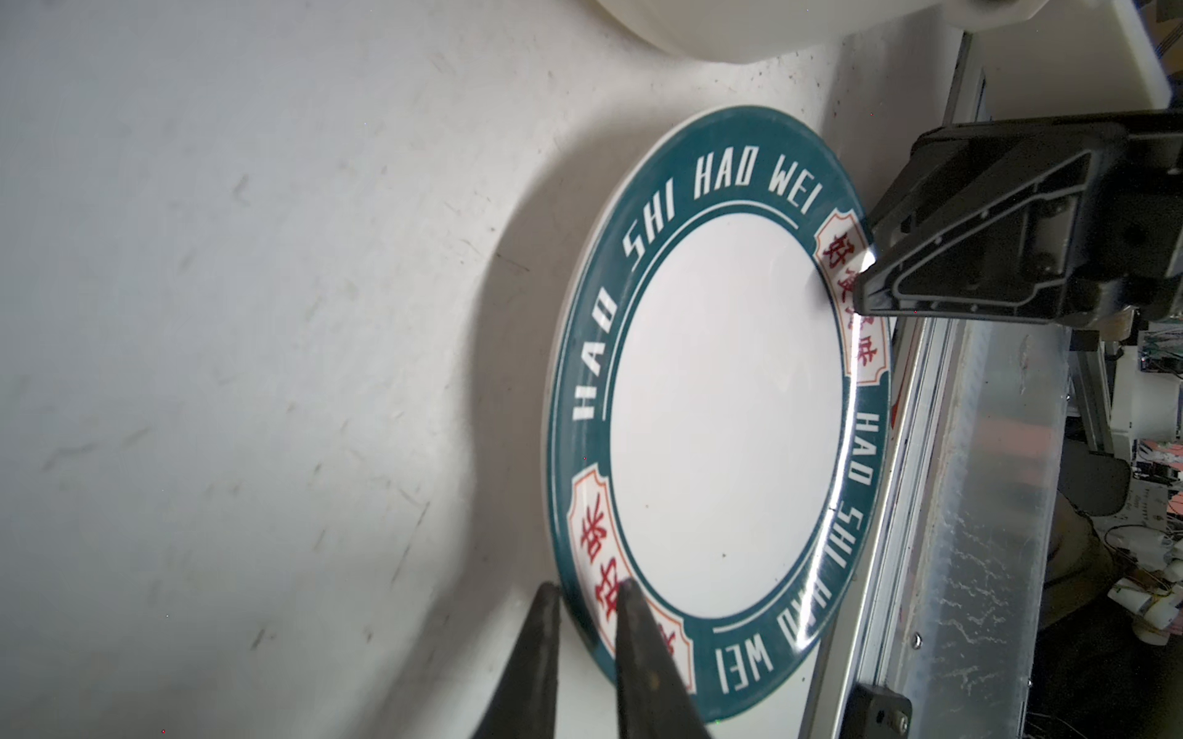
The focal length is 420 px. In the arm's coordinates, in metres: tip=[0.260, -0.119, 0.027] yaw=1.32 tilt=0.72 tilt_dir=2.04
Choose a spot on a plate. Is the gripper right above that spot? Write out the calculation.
Plate: pixel (722, 417)
Spot straight below the gripper: (579, 596)
Error right in the picture ≈ 0.061 m
Error up in the picture ≈ 0.032 m
Picture right, in the arm's axes = (cos(yaw), sin(yaw)) = (cos(1.32), sin(1.32)) = (0.248, 0.969)
Picture up, in the arm's axes = (-sin(yaw), cos(yaw)) = (-0.969, 0.248)
Move = error right × picture right + error up × picture up = 0.061 × (0.248, 0.969) + 0.032 × (-0.969, 0.248) = (-0.016, 0.067) m
Goal = tip + move = (0.260, -0.119) + (-0.016, 0.067) = (0.244, -0.052) m
Distance to move = √((-0.016)² + 0.067²) = 0.069 m
Lined up (within 0.02 m)? 0.069 ≥ 0.02, so no
